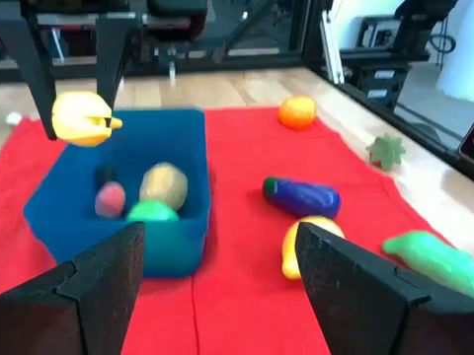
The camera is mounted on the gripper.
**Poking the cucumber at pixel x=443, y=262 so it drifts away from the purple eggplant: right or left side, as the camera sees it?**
Left

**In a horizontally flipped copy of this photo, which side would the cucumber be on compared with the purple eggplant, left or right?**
Left

